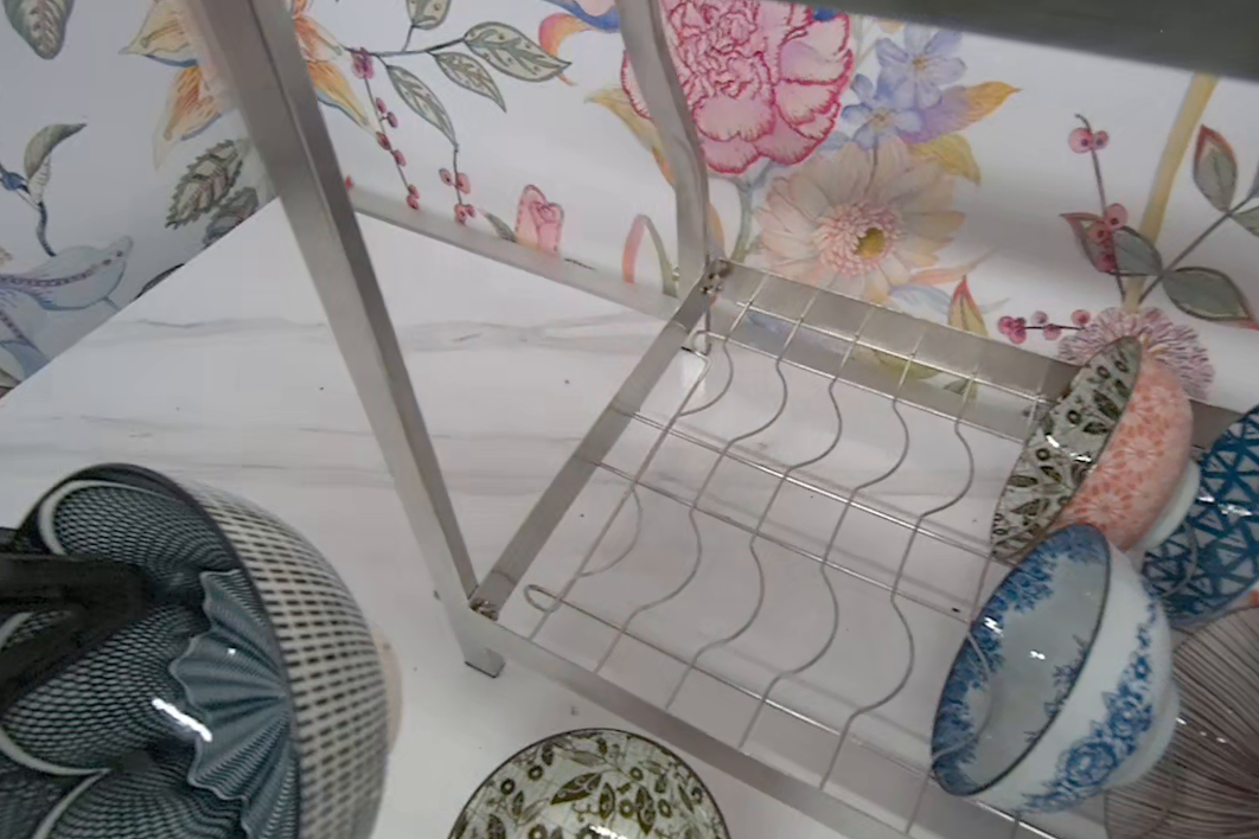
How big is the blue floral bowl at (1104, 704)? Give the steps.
Real size ≈ 9.7 cm
Edges: (1019, 813), (1116, 550)
Size in the image = √((1116 − 1019)² + (813 − 550)²) = 280 px
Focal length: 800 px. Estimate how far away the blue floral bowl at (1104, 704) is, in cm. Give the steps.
Depth = focal length × real size / size in the image = 800 × 9.7 / 280 = 27.7 cm
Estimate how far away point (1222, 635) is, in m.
0.333
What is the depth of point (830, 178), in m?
0.520
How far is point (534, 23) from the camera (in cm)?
55.4
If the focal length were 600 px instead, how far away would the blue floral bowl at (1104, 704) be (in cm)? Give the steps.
Depth = focal length × real size / size in the image = 600 × 9.7 / 280 = 20.8 cm
